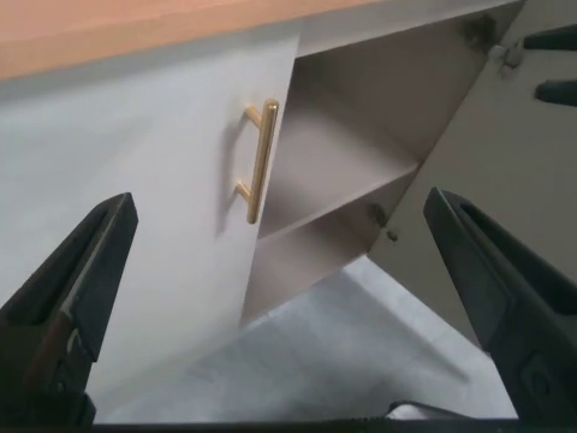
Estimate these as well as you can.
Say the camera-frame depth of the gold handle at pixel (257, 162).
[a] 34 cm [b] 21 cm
a
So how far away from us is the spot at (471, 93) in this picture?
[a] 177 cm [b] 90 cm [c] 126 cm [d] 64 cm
d
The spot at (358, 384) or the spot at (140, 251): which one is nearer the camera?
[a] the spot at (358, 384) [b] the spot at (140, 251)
b
